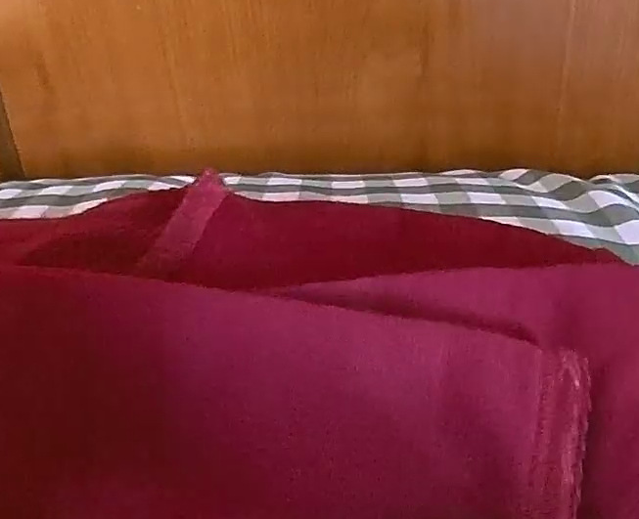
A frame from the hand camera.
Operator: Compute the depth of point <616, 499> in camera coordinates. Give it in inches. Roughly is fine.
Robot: Estimated at 5 inches.
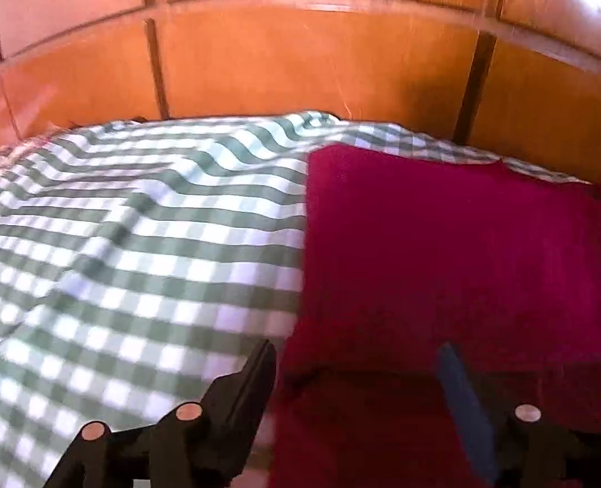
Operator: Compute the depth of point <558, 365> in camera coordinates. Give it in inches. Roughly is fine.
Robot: Estimated at 6 inches.
